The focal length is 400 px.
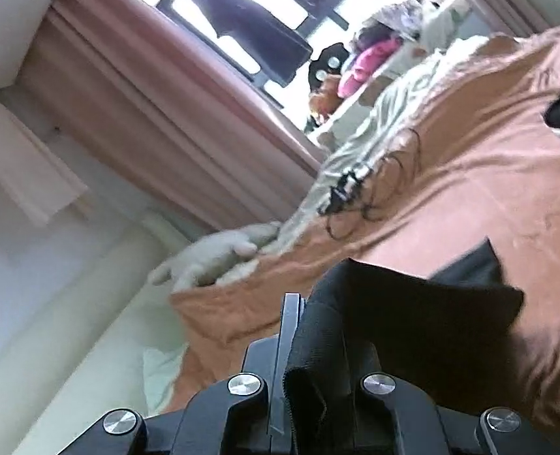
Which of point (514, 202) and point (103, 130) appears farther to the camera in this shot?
point (103, 130)

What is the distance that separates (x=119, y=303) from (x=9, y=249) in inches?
23.32

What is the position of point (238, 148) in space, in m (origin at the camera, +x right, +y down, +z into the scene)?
(-0.208, -0.391, 1.986)

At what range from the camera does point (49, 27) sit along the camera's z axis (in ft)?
6.12

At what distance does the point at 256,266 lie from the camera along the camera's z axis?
59.89 inches

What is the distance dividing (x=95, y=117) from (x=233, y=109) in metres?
0.84

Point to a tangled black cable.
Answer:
(357, 197)

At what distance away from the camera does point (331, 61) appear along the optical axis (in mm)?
2294

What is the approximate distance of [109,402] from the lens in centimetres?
133.9

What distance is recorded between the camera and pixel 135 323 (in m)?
1.69

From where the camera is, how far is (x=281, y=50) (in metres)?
2.14

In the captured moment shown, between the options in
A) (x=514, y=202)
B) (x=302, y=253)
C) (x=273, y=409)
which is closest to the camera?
(x=273, y=409)

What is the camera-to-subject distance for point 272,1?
2262mm

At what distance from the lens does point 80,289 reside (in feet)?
5.55

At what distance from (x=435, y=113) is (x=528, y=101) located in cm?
32.2

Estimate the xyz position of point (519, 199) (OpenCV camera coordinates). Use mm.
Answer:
(375, -40, 555)

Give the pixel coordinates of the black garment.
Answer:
(406,308)

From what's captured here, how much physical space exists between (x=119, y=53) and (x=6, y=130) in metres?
0.74

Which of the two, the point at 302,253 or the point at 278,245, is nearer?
the point at 302,253
